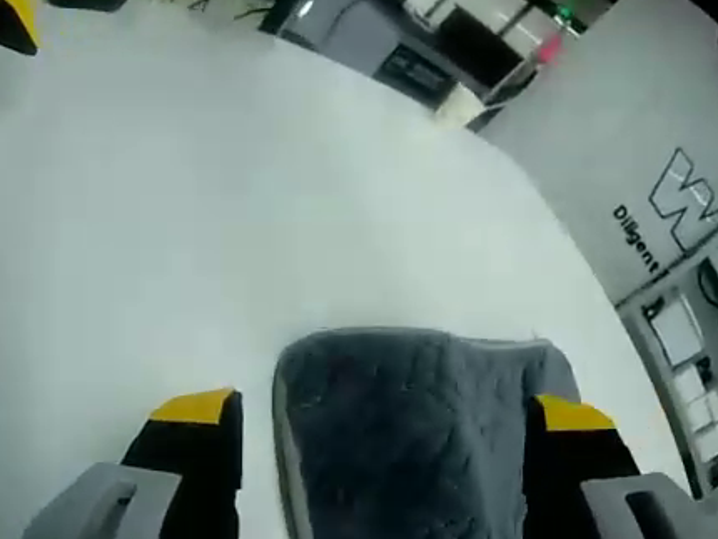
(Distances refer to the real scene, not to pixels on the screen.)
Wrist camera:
dist the point at <443, 37> to the point at <97, 314> - 3209 millimetres
dist the point at <171, 254> to the point at <480, 366> - 208 millimetres
dist the point at <578, 94> to the point at <294, 426> - 2681 millimetres
extra depth of the point at <443, 37> over the point at <171, 254> - 2334 millimetres
the point at <578, 94> z-depth - 1905 millimetres
the point at <97, 314>-the point at <132, 146> closer to camera - the point at <97, 314>
